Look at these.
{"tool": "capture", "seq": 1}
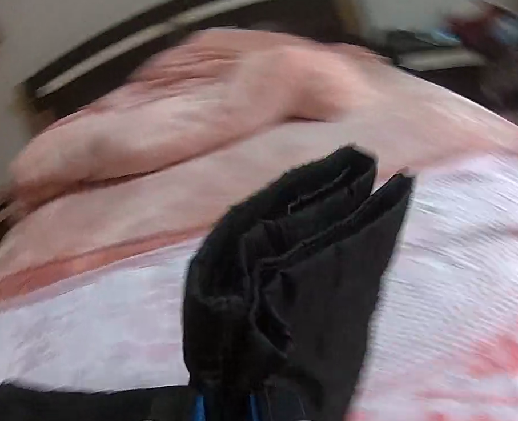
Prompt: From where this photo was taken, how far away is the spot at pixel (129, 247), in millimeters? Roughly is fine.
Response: 664 millimetres

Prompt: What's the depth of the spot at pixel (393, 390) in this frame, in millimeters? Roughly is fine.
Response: 285 millimetres

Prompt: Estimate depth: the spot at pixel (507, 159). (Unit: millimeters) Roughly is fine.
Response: 542 millimetres

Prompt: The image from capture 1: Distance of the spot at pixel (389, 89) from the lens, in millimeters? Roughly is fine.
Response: 1053 millimetres

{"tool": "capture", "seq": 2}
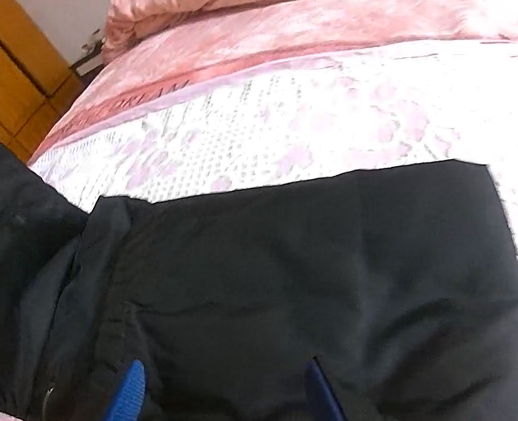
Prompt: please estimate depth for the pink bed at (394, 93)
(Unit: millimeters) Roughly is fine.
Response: 365 millimetres

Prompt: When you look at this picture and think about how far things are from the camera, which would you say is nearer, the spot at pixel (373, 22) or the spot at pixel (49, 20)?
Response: the spot at pixel (373, 22)

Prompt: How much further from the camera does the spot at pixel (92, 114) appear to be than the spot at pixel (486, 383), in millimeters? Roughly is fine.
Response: 606 millimetres

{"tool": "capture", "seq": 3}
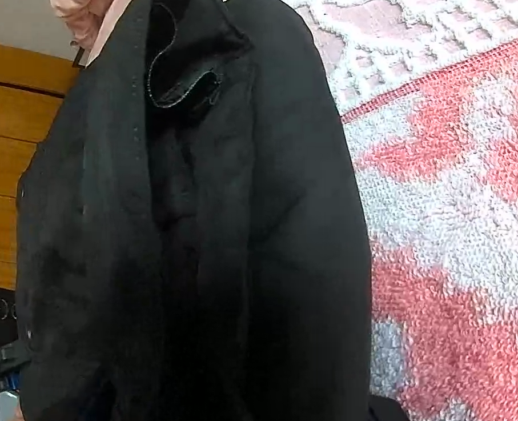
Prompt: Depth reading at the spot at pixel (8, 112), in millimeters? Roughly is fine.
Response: 1687 millimetres

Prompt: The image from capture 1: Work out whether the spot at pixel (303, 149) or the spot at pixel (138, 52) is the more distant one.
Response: the spot at pixel (138, 52)

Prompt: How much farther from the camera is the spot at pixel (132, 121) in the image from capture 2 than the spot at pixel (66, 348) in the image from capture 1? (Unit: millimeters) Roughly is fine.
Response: 122 millimetres

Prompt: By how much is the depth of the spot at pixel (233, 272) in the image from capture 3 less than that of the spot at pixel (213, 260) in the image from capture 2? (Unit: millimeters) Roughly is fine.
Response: 134 millimetres

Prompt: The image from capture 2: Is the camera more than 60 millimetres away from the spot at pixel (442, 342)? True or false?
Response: true

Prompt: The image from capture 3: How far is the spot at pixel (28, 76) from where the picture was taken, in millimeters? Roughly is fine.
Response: 1816 millimetres

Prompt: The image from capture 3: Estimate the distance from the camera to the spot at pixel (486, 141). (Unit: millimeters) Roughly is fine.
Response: 83 millimetres

